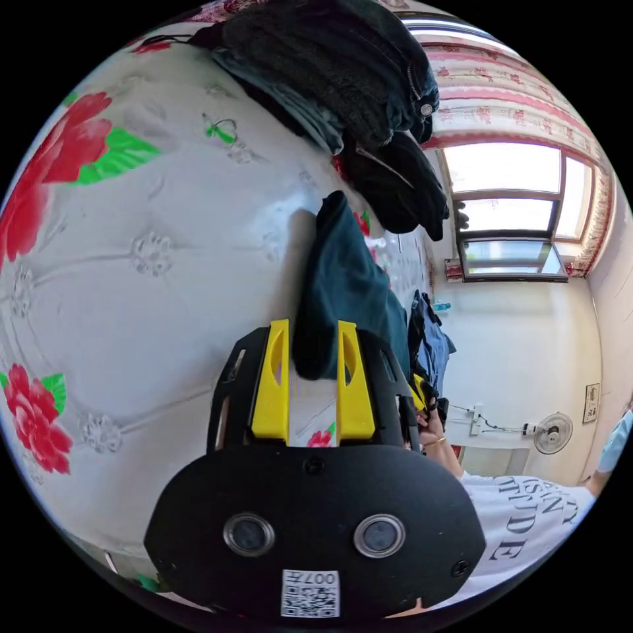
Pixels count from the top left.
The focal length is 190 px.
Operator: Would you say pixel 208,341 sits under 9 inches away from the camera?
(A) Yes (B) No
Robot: A
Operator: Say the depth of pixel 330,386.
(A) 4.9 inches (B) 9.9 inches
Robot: B
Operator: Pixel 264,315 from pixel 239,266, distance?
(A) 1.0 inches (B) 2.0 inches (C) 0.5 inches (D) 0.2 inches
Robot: B
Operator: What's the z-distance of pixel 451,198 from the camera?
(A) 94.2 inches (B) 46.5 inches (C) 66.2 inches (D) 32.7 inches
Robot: B
